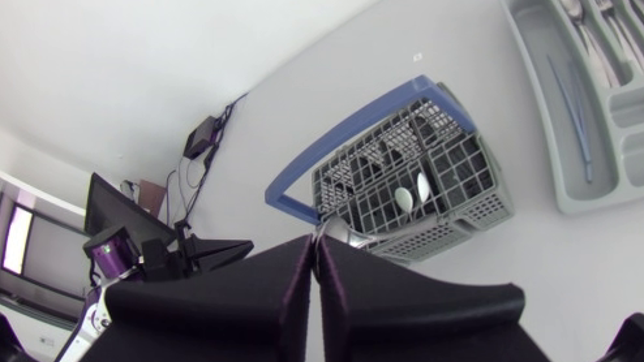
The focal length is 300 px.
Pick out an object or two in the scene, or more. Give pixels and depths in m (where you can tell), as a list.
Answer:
- organizer (604, 74)
- basket (416, 192): 0.285 m

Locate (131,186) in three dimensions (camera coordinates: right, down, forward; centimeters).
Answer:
(-98.6, 4.4, 130.9)

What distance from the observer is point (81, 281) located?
2.995 meters

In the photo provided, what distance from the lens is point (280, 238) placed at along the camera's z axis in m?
0.621

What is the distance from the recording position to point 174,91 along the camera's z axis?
3.537 feet

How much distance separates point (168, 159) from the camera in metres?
1.691

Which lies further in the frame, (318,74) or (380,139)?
(318,74)

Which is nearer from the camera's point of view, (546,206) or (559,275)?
(559,275)

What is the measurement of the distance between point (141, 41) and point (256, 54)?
427 mm

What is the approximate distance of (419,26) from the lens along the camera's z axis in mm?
525

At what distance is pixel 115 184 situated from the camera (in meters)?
2.296

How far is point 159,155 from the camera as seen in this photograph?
5.445ft

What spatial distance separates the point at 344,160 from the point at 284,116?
46.1cm

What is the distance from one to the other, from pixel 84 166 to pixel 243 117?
79.56 inches

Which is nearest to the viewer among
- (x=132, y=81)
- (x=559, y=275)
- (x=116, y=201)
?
(x=559, y=275)

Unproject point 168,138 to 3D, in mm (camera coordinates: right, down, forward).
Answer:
(-834, -222, 1452)

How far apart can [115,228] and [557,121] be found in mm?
591

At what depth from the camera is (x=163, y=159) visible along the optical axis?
1.700 metres
